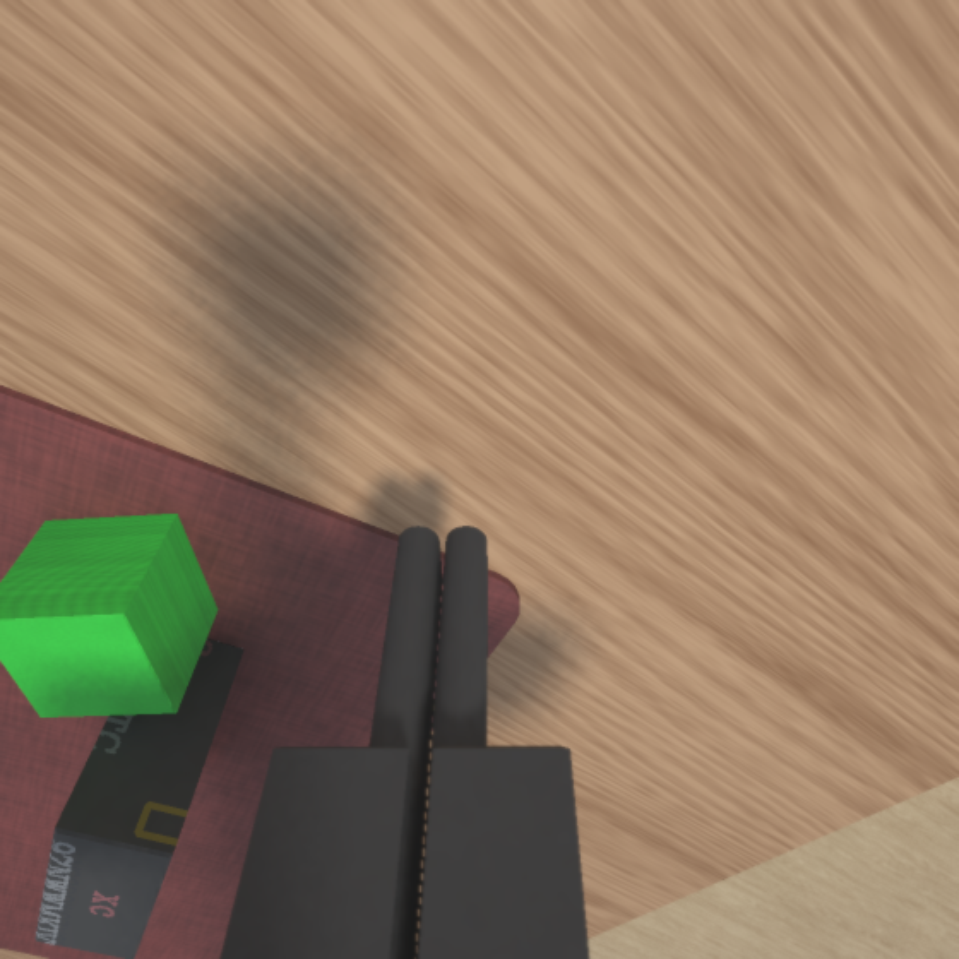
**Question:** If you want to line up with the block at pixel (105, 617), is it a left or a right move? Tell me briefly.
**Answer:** The answer is left.

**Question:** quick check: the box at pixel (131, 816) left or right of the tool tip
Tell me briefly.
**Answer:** I'd say left.

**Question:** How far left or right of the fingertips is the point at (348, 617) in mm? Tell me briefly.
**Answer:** Roughly 31 millimeters left for the point at (348, 617).

